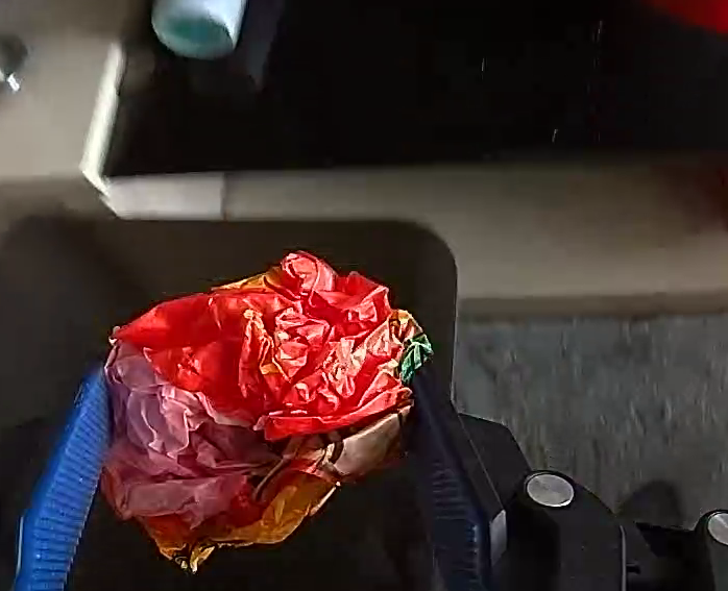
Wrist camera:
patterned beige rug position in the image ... not found
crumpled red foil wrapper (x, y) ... x=263, y=399
